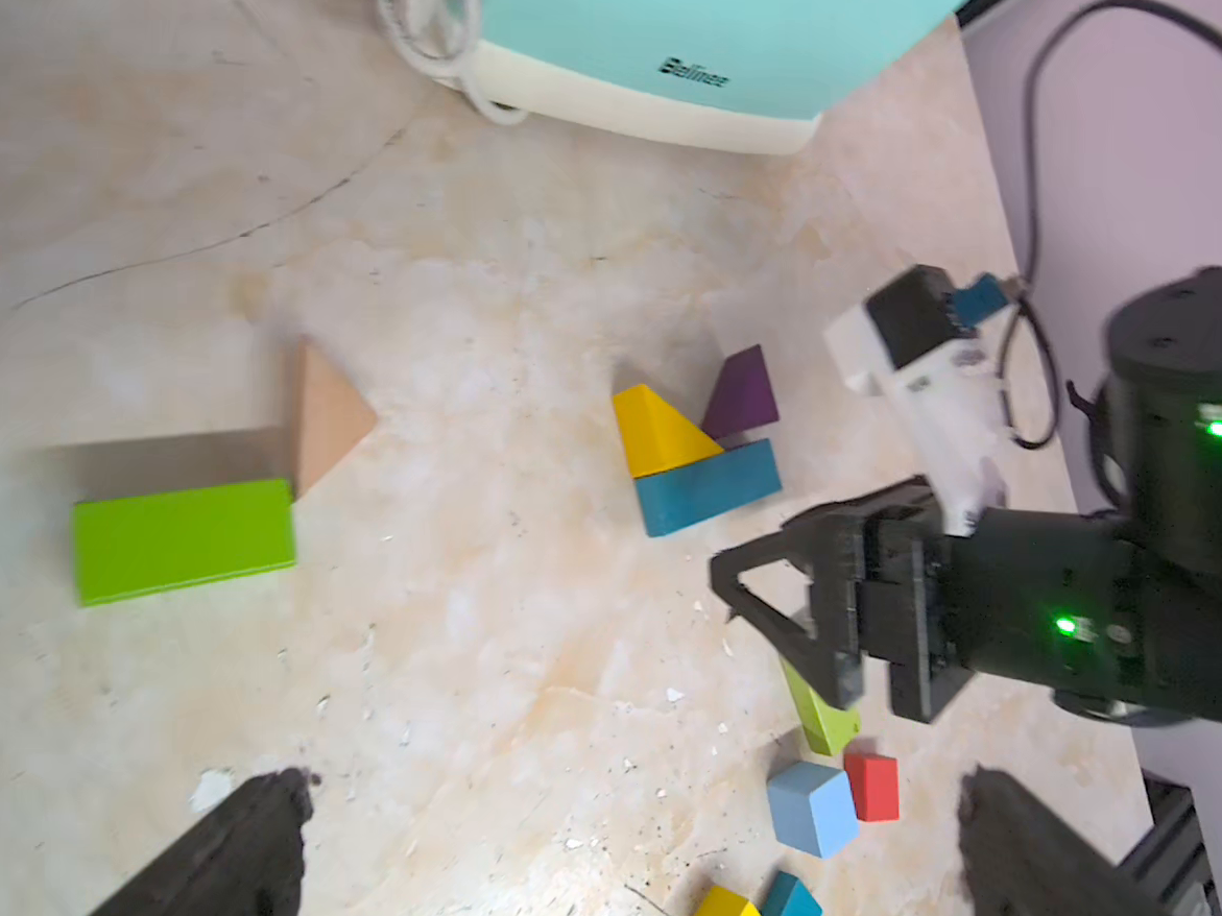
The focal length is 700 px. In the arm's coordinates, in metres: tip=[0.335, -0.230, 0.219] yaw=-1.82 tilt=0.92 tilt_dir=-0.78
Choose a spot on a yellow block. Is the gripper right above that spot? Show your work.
Yellow block: at (663, 442)
Where the gripper would land: (314, 705)
Error right in the picture: about 0.141 m
Error up in the picture: about 0.107 m
Picture right, in the arm's axes = (cos(yaw), sin(yaw)) = (cos(-1.82), sin(-1.82)) = (-0.247, -0.969)
Picture up, in the arm's axes = (-sin(yaw), cos(yaw)) = (0.969, -0.247)
Move = error right * picture right + error up * picture up = 0.141 * (-0.247, -0.969) + 0.107 * (0.969, -0.247) = (0.069, -0.163) m
Goal = tip + move = (0.335, -0.230) + (0.069, -0.163) = (0.404, -0.393) m
Length of the move = sqrt(0.069^2 + (-0.163)^2) = 0.177 m
Lined up (within 0.02 m)? 0.177 >= 0.02, so no
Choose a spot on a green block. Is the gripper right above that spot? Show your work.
Green block: at (156, 543)
Where the gripper would land: (314, 705)
Error right in the picture: about -0.058 m
Error up in the picture: about 0.049 m
Picture right, in the arm's axes = (cos(yaw), sin(yaw)) = (cos(-1.82), sin(-1.82)) = (-0.247, -0.969)
Picture up, in the arm's axes = (-sin(yaw), cos(yaw)) = (0.969, -0.247)
Move = error right * picture right + error up * picture up = -0.058 * (-0.247, -0.969) + 0.049 * (0.969, -0.247) = (0.062, 0.044) m
Goal = tip + move = (0.335, -0.230) + (0.062, 0.044) = (0.397, -0.186) m
Length of the move = sqrt(0.062^2 + 0.044^2) = 0.076 m
Lined up (within 0.02 m)? 0.076 >= 0.02, so no
